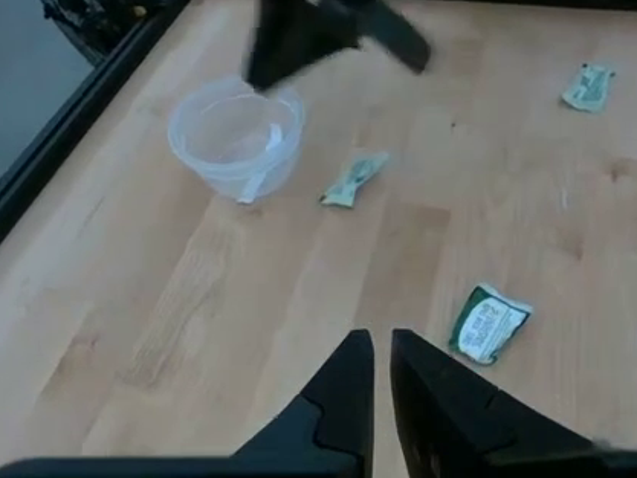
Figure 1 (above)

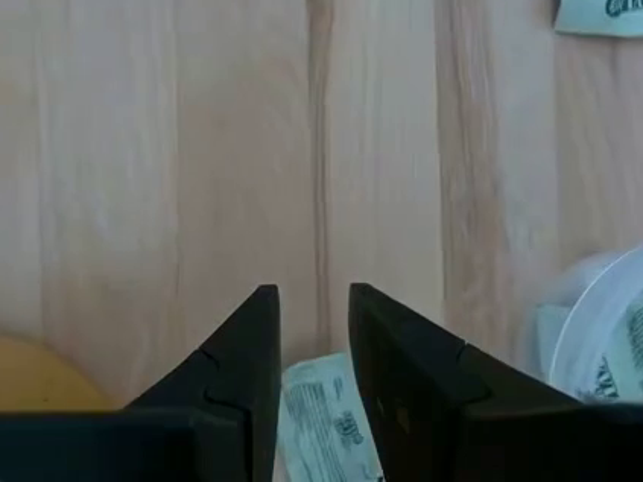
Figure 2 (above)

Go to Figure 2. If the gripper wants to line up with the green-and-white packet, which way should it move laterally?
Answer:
right
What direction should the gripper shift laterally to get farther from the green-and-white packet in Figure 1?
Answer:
left
